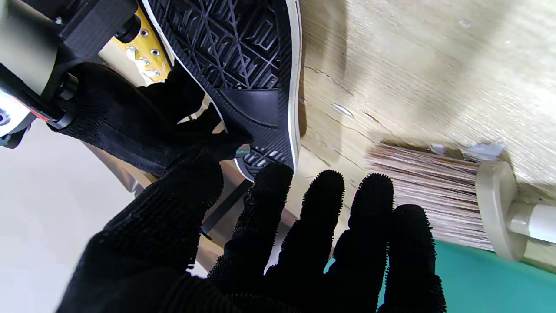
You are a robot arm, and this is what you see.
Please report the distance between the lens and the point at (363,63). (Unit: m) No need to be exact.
Approximately 0.14 m.
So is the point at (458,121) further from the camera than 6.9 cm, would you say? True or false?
true
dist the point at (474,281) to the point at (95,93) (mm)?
That's roughly 295 mm.
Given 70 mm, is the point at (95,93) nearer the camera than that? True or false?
false
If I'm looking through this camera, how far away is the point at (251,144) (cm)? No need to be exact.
It's about 21 cm away.
